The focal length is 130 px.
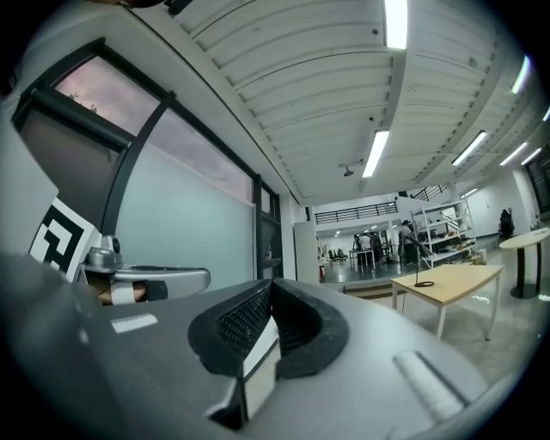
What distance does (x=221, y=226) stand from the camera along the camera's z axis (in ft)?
4.297

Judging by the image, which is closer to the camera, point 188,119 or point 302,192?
point 188,119

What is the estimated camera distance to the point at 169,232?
79.7cm

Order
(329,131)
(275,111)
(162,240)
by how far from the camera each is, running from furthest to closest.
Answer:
(329,131) > (275,111) > (162,240)

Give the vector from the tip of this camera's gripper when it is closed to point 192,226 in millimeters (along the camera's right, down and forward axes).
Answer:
(-681, 35, 882)

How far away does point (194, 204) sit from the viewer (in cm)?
103.9

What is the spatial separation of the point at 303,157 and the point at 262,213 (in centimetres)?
121.8

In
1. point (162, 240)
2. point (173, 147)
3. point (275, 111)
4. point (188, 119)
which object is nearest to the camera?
point (162, 240)

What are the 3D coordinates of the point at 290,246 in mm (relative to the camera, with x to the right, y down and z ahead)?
(332, 602, 2523)

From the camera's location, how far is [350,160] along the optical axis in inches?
84.55

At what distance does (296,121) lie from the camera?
142.9cm

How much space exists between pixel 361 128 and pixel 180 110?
224.3 cm

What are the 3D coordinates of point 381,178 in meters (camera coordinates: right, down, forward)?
(2.770, -0.963, 2.659)

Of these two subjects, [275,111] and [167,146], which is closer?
[167,146]

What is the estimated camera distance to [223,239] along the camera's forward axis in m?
1.304

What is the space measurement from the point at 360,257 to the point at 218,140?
6.236 m

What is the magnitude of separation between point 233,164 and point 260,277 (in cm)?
159.1

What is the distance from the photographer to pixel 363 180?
2.784 metres

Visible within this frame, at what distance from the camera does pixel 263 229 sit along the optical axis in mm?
2253

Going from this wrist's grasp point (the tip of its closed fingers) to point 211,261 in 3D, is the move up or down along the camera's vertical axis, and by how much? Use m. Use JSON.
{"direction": "down", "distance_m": 0.379}

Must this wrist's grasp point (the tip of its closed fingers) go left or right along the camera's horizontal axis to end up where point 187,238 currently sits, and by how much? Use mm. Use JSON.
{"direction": "left", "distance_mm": 689}

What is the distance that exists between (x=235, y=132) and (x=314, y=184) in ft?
7.413

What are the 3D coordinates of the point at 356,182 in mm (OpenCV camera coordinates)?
(2144, -866, 2960)

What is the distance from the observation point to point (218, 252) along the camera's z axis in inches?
48.06

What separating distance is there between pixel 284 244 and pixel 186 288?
253.9 cm

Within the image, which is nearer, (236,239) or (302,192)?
(236,239)

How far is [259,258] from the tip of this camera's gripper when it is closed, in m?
1.718
